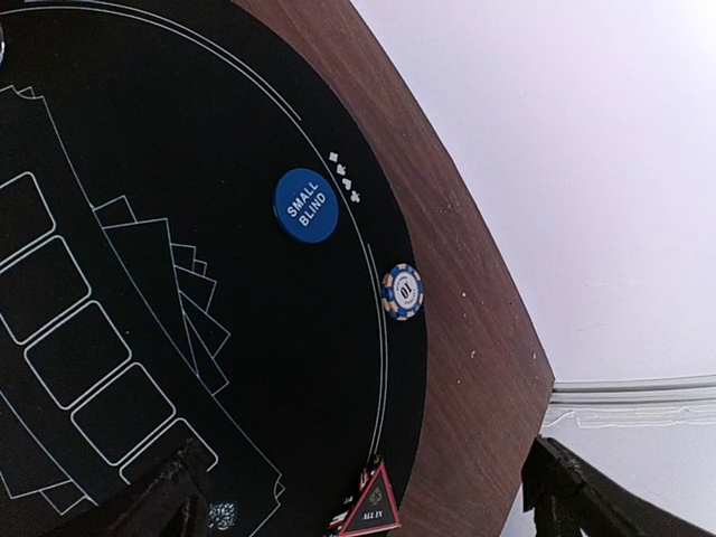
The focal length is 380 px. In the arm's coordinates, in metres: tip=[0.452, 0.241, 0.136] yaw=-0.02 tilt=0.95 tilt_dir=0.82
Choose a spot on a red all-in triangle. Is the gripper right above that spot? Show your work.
Red all-in triangle: pixel (370, 506)
Where the gripper would land: (213, 413)
Gap right in the image ≈ 0.105 m
Gap up in the image ≈ -0.075 m
Image right, in the arm's axes = (cos(yaw), sin(yaw)) = (cos(-0.02), sin(-0.02)) = (1.000, -0.020)
Image up, in the arm's axes = (-sin(yaw), cos(yaw)) = (0.020, 1.000)
Move = gap right * image right + gap up * image up = 0.105 * (1.000, -0.020) + (-0.075) * (0.020, 1.000) = (0.103, -0.077) m
Goal = tip + move = (0.452, 0.241) + (0.103, -0.077) = (0.555, 0.164) m
Length of the move = sqrt(0.103^2 + (-0.077)^2) = 0.129 m
Lined up (within 0.02 m)? 0.129 >= 0.02, so no
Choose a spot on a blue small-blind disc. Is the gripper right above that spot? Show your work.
Blue small-blind disc: pixel (305, 205)
Where the gripper would land: (213, 413)
Gap right in the image ≈ 0.052 m
Gap up in the image ≈ 0.124 m
Image right, in the arm's axes = (cos(yaw), sin(yaw)) = (cos(-0.02), sin(-0.02)) = (1.000, -0.020)
Image up, in the arm's axes = (-sin(yaw), cos(yaw)) = (0.020, 1.000)
Move = gap right * image right + gap up * image up = 0.052 * (1.000, -0.020) + 0.124 * (0.020, 1.000) = (0.054, 0.123) m
Goal = tip + move = (0.452, 0.241) + (0.054, 0.123) = (0.506, 0.364) m
Length of the move = sqrt(0.054^2 + 0.123^2) = 0.134 m
Lined up (within 0.02 m)? 0.134 >= 0.02, so no
